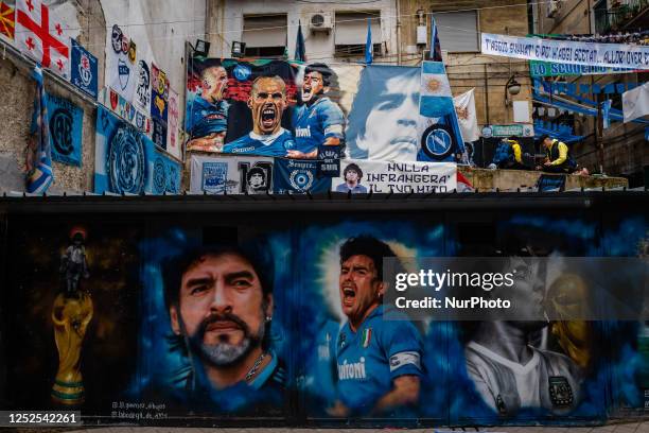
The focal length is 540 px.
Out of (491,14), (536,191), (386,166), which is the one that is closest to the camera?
(536,191)

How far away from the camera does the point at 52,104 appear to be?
8.00m

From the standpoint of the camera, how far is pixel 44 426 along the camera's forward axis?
637 centimetres

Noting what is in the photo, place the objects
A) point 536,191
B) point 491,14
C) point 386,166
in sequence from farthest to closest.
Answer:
1. point 491,14
2. point 386,166
3. point 536,191

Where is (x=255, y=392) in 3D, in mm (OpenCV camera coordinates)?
(-834, 2106, 6422)

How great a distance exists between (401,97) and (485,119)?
425cm

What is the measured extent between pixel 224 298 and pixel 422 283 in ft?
7.87

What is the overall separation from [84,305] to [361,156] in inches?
375

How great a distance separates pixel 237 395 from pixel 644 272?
16.9ft

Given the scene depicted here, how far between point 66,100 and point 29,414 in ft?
15.2

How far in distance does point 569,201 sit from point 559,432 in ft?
8.80

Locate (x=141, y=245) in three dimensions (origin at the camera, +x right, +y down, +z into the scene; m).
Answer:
(-2.26, 0.36, 6.61)

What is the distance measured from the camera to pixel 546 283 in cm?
643

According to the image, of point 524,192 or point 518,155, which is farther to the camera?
point 518,155

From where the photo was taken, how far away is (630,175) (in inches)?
753

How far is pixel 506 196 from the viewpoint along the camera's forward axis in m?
6.14

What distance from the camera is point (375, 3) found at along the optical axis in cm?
1788

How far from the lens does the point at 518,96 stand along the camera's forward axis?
57.4 ft

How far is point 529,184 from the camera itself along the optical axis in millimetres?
14578

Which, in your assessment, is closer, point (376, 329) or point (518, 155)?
point (376, 329)

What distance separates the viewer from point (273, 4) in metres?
18.1

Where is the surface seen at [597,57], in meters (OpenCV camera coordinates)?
(6.11, -3.55, 11.97)

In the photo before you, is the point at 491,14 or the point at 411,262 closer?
the point at 411,262
